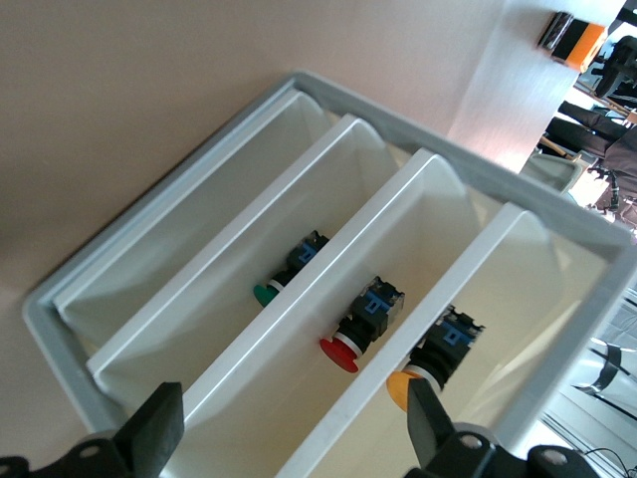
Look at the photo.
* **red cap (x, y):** (340, 355)
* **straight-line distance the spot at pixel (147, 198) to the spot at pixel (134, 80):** 8.5 centimeters
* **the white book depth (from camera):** no white book visible
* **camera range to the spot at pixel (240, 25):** 27.5 centimeters
